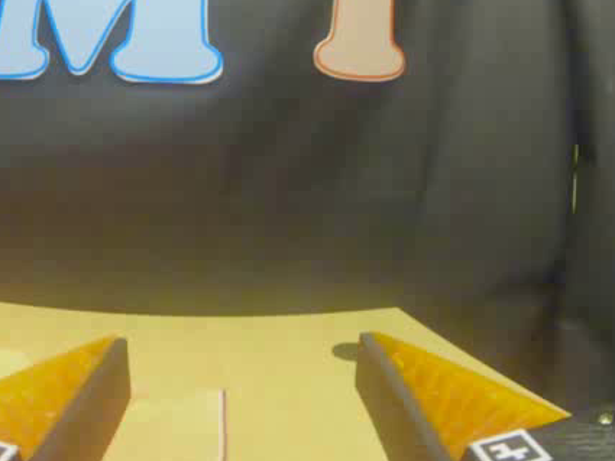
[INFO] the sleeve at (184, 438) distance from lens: 0.36 meters.
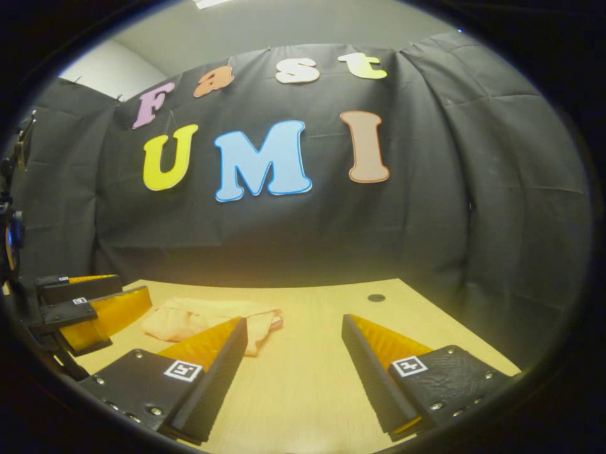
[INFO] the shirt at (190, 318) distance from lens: 0.40 meters.
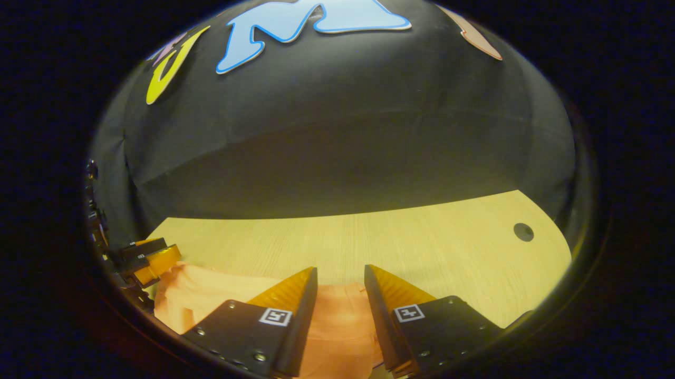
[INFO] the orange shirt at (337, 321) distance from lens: 0.13 meters.
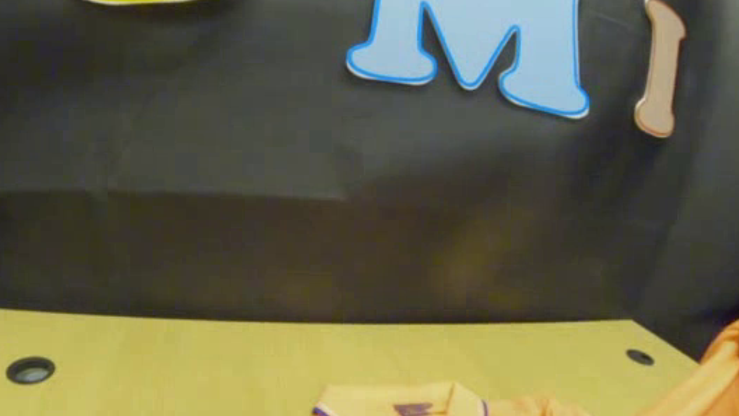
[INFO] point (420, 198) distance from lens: 0.67 meters.
